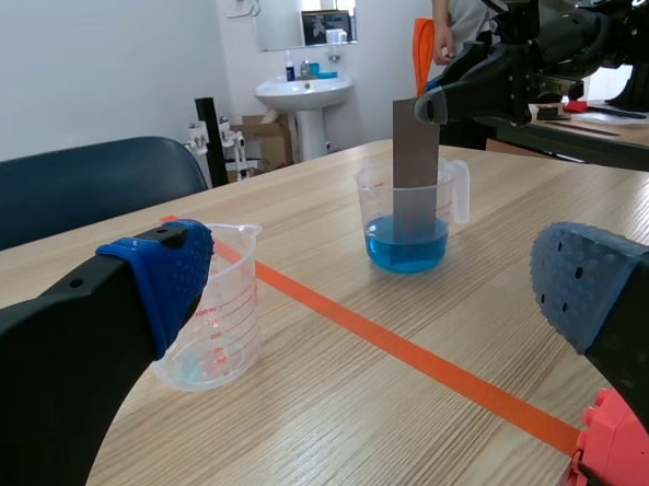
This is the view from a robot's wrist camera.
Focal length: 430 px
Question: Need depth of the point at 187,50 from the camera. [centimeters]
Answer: Seen from the camera, the point at 187,50 lies at a depth of 236.9 centimeters.

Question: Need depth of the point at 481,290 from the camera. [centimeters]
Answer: Seen from the camera, the point at 481,290 lies at a depth of 36.5 centimeters.

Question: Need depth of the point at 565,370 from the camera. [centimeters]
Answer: Seen from the camera, the point at 565,370 lies at a depth of 27.0 centimeters.

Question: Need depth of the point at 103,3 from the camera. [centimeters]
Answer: Seen from the camera, the point at 103,3 lies at a depth of 189.4 centimeters.

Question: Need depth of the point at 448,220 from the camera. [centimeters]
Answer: Seen from the camera, the point at 448,220 lies at a depth of 38.9 centimeters.

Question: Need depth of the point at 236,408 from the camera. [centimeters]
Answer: Seen from the camera, the point at 236,408 lies at a depth of 26.4 centimeters.

